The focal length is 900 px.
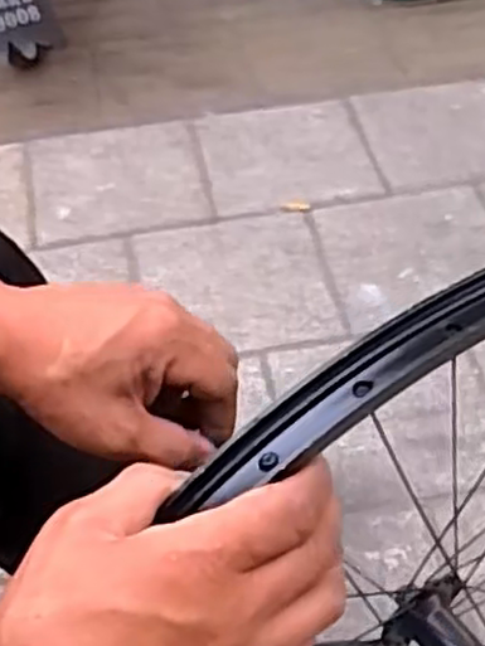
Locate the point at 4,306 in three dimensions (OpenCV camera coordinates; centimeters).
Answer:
(-11.5, -0.7, 44.6)

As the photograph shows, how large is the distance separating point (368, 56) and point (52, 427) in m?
1.140

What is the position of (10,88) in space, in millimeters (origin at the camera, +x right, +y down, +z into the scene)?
(-351, -352, 1435)

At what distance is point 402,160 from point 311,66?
22.5cm

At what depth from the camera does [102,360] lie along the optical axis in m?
0.442

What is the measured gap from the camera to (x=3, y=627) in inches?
12.13

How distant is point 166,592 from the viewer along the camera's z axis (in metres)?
0.304

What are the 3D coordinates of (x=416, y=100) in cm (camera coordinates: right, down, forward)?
(26.7, -33.7, 139.5)

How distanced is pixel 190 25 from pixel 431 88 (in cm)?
41.8

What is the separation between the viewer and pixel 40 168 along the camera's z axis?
4.365ft

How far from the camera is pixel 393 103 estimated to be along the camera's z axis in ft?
4.548

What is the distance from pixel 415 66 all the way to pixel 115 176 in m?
0.504

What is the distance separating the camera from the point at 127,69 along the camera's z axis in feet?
4.846

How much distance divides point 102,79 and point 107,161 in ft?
0.654

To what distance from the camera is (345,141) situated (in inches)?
52.40

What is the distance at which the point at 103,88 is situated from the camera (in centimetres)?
142.8

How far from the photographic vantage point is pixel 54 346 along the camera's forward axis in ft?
1.444
